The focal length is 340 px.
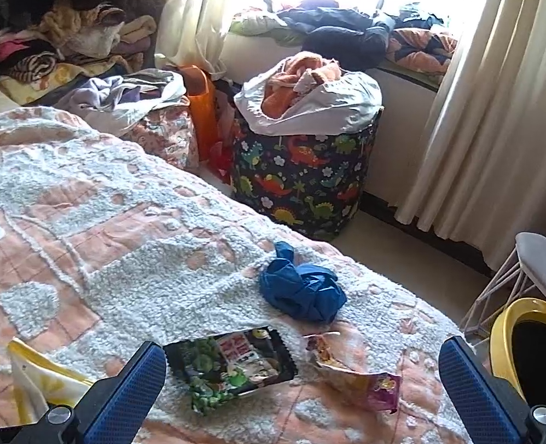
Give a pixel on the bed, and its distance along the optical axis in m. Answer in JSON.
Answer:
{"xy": [25, 245], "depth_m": 0.245}

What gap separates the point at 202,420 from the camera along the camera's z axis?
0.571 ft

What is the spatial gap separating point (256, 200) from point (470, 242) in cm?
89.5

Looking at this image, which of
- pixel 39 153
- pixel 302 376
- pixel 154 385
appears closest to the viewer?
pixel 154 385

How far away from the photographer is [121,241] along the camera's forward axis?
270 mm

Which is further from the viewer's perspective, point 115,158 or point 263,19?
point 263,19

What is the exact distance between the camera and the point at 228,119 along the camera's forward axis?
5.032ft

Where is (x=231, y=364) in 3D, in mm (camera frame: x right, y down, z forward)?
(-28, 90, 200)

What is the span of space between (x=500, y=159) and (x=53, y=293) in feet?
4.366

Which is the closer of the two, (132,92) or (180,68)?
(132,92)

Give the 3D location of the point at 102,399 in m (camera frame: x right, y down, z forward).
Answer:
(-0.047, 0.046, 0.073)

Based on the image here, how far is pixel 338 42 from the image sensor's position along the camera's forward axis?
122.2cm

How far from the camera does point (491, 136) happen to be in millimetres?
999

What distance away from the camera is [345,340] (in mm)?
251

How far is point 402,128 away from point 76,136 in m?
1.178

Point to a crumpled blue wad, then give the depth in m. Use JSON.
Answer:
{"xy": [301, 289], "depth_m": 0.260}

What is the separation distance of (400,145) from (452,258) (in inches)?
21.33

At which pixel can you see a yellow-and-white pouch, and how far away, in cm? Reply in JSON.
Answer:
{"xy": [36, 382], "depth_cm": 12.8}

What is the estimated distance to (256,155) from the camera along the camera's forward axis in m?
1.154

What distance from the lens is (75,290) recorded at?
221mm

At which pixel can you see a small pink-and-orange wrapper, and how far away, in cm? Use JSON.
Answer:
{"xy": [353, 379], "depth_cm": 20.0}

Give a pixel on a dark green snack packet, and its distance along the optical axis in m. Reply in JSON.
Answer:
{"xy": [230, 368], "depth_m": 0.198}
